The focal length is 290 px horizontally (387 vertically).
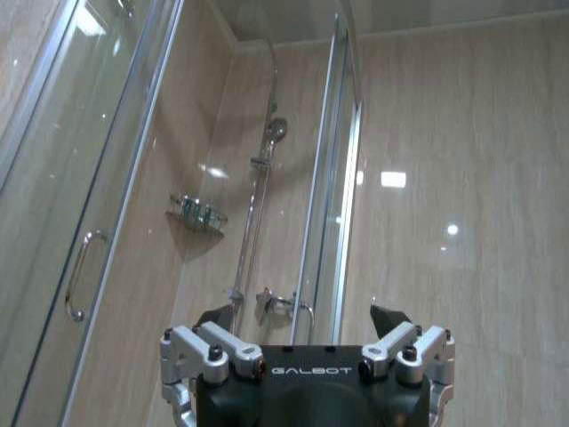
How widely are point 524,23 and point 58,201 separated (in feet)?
6.792

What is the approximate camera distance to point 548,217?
3.785 feet

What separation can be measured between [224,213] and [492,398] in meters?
1.331

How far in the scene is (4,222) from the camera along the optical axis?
840mm

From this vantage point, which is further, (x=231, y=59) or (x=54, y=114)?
(x=231, y=59)

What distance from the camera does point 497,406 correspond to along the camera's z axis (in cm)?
103.8

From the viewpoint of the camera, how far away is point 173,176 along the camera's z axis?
1.475 m

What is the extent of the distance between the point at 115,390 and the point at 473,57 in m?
2.027

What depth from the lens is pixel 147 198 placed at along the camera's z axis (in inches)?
52.23

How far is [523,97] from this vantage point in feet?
4.288

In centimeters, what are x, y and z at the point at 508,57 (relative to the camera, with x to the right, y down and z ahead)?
(105.1, -57.3, 137.7)

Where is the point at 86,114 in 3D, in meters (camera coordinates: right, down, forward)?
(-0.725, -0.276, 1.027)

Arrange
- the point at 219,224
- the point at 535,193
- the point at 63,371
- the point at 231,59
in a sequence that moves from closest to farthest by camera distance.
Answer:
the point at 63,371 → the point at 535,193 → the point at 219,224 → the point at 231,59

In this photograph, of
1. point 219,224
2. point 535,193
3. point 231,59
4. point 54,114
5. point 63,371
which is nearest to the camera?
point 63,371

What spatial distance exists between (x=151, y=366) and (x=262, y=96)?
126.0 centimetres

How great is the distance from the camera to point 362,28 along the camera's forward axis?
5.270 ft

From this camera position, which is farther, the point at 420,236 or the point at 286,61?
the point at 286,61

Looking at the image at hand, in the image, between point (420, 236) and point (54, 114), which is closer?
point (54, 114)

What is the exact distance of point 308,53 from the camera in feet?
5.742

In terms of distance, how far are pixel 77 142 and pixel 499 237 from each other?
1.635m

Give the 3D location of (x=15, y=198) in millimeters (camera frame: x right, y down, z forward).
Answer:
(-825, -41, 864)

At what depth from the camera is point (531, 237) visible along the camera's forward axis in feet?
3.781

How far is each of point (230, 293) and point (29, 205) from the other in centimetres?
75.3
